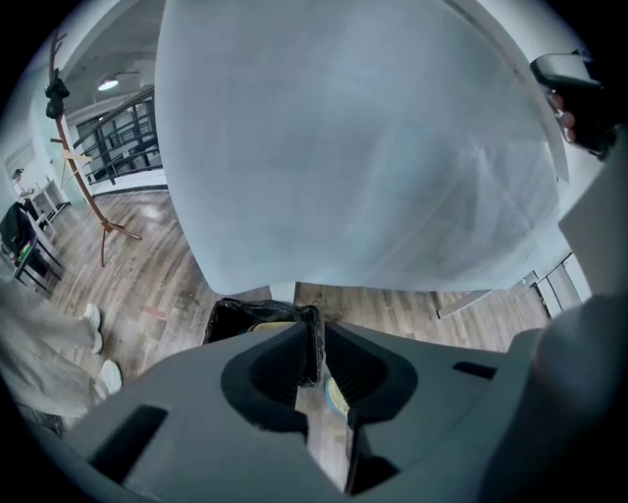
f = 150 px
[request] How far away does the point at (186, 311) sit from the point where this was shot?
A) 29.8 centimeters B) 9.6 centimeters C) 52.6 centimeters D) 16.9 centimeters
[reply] C
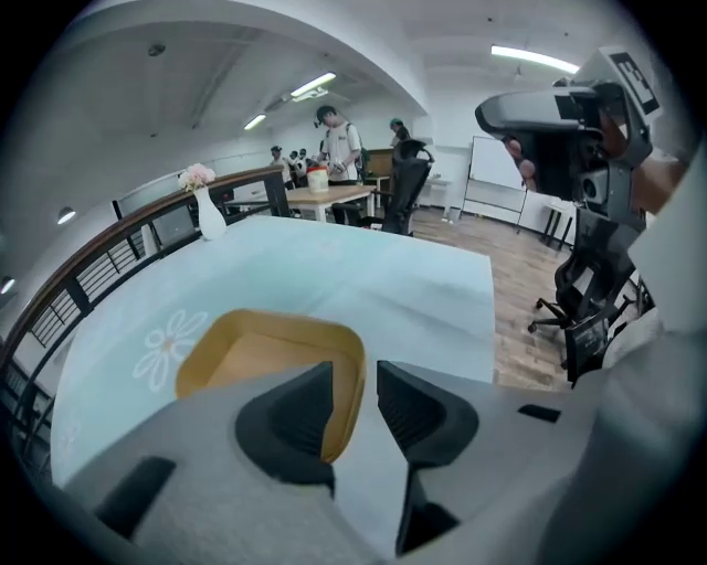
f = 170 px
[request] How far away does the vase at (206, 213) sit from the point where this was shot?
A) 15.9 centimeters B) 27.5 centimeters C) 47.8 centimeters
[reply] C
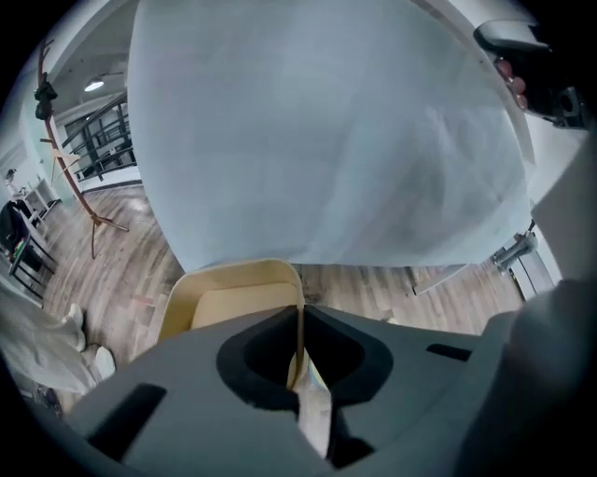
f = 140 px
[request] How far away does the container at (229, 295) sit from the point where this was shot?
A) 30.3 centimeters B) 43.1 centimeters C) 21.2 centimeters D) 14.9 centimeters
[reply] D
